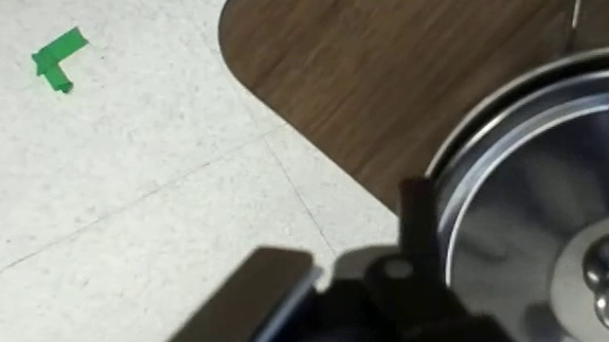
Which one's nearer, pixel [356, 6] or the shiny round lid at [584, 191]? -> The shiny round lid at [584, 191].
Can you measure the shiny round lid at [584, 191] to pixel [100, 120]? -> Roughly 0.862 meters.
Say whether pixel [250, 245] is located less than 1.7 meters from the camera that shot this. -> Yes.
